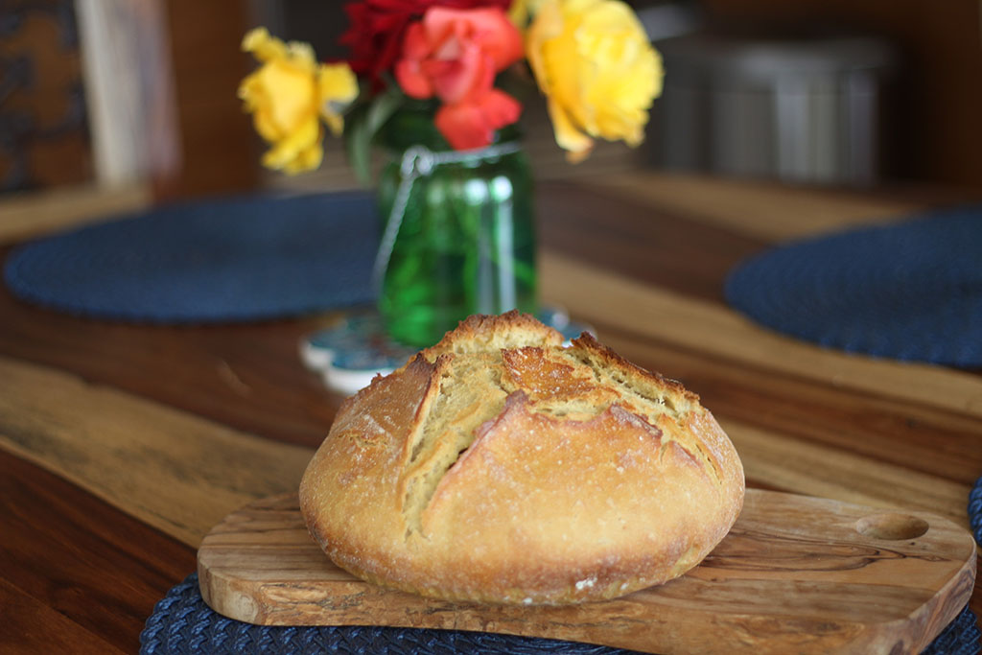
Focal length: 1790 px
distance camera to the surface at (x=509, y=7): 111.9 cm
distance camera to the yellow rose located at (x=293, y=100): 114.3 cm
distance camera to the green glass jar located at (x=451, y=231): 116.8 cm
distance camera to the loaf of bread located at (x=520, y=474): 85.1 cm
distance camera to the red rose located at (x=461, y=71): 108.4 cm
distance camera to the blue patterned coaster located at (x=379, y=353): 118.9 cm
